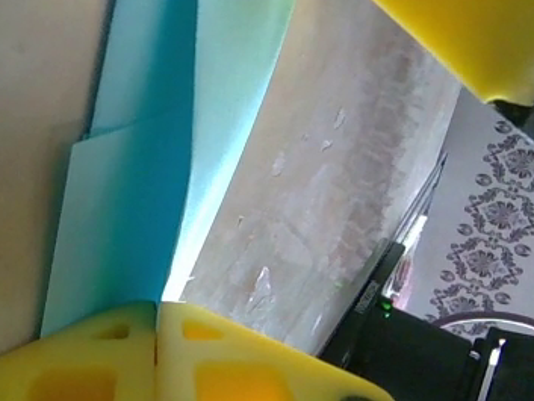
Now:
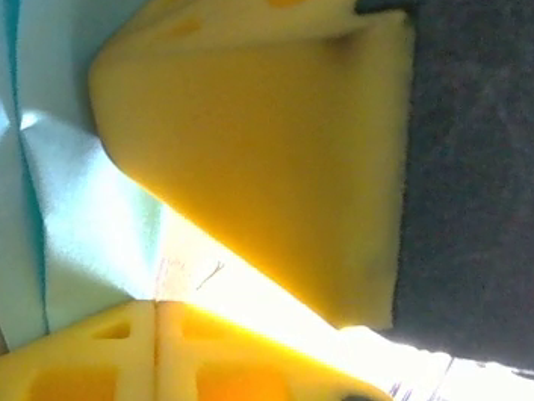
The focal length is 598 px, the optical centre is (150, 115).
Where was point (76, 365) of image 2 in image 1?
moved
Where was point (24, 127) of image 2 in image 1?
moved
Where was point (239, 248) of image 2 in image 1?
moved
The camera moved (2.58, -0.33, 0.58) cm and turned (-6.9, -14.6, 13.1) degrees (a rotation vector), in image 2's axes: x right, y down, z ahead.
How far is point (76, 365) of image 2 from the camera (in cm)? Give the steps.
Match in image 1: it moved, so can't triangulate
Depth ≈ 7.2 cm
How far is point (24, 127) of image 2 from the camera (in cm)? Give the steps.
Match in image 1: it moved, so can't triangulate
Depth ≈ 7.1 cm
